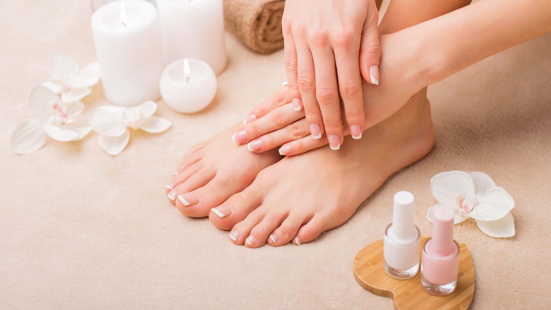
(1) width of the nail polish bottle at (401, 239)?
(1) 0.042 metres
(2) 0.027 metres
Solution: (2) 0.027 metres
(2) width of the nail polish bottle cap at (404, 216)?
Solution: 0.017 metres.
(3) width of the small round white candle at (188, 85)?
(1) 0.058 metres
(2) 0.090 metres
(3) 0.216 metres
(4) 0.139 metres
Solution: (1) 0.058 metres
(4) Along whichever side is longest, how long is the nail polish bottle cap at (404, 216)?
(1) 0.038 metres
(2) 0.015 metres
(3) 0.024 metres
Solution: (1) 0.038 metres
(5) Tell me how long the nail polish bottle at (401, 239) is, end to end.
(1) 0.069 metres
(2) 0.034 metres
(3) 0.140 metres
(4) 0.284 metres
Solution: (1) 0.069 metres
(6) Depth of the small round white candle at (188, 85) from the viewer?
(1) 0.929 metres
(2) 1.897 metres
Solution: (1) 0.929 metres
